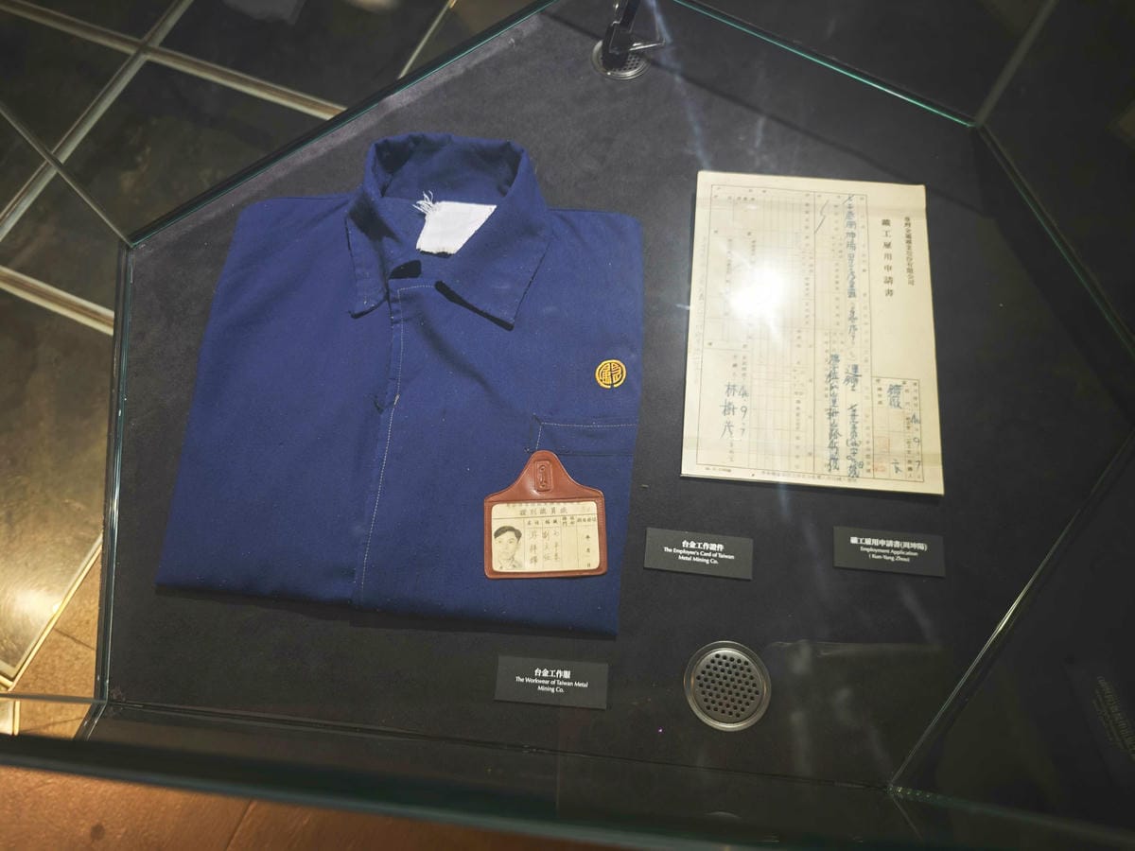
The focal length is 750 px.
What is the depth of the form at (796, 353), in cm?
68.7
